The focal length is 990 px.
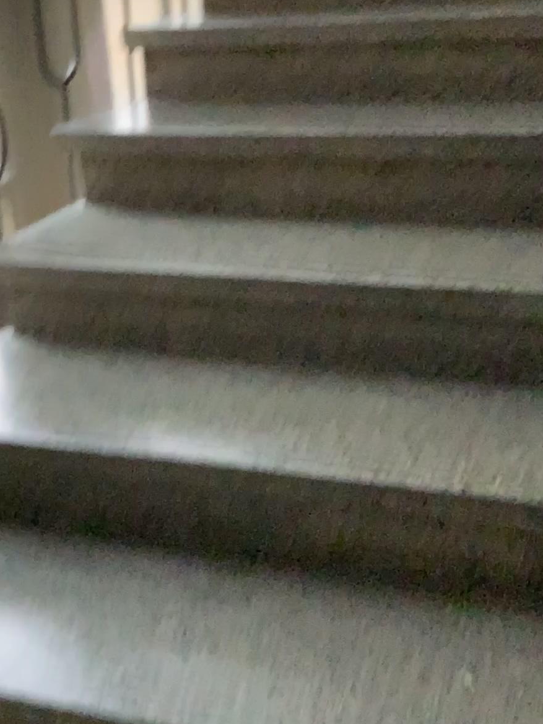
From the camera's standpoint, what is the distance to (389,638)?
1.22 metres

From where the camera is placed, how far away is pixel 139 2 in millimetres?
2874

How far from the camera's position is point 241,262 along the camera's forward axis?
5.26 ft

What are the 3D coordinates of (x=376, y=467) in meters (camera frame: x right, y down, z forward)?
(0.13, 0.13, 1.29)

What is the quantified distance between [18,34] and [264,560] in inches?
63.3

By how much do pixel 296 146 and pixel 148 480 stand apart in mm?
709

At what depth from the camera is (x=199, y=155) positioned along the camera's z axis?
1.84 metres

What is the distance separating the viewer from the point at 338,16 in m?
1.99

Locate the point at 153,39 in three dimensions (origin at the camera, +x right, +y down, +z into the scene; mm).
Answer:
(-255, -694, 2106)

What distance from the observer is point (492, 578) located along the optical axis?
1.31 metres

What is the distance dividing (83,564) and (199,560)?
0.16 metres

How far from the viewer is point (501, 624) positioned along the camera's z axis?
1237mm

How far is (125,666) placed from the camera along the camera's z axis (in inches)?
46.7

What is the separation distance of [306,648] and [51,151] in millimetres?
1680

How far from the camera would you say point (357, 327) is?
60.9 inches

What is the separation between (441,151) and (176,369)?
1.93ft

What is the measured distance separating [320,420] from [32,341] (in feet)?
1.97

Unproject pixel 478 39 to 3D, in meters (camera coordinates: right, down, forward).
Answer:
(0.40, -0.63, 1.93)
